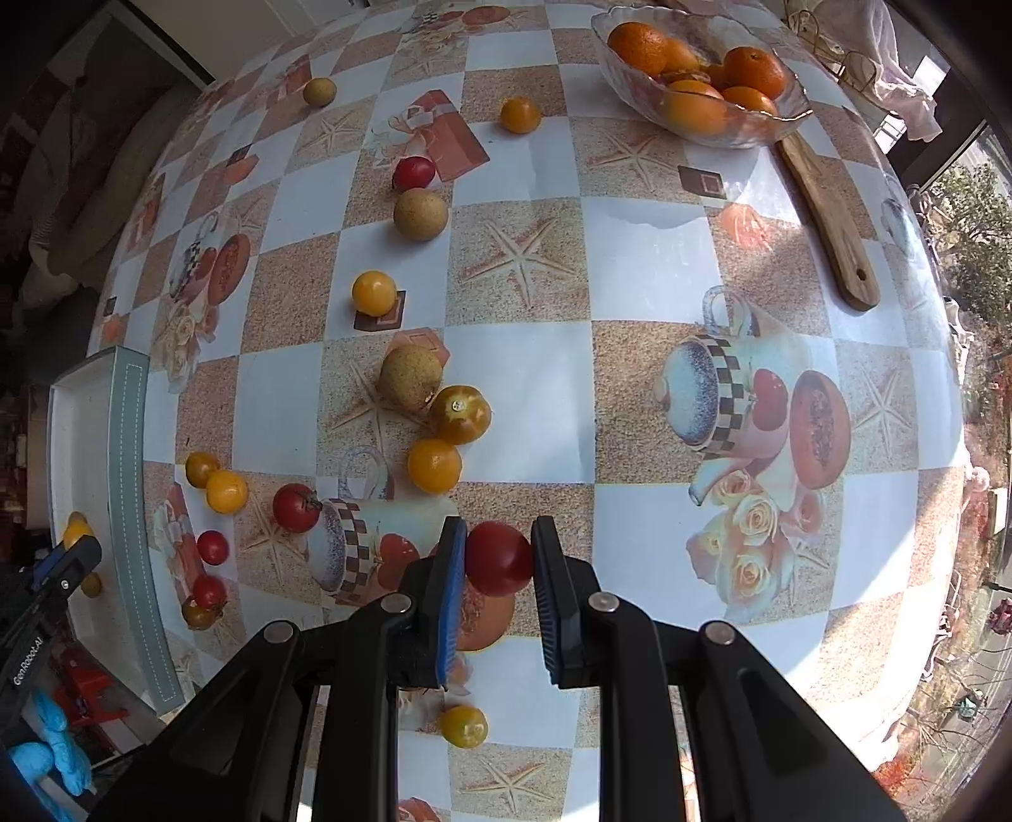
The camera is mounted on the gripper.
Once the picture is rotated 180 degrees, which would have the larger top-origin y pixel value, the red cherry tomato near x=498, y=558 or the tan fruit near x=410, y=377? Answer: the tan fruit
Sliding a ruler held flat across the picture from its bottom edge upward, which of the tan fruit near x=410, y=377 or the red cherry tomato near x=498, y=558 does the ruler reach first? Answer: the red cherry tomato
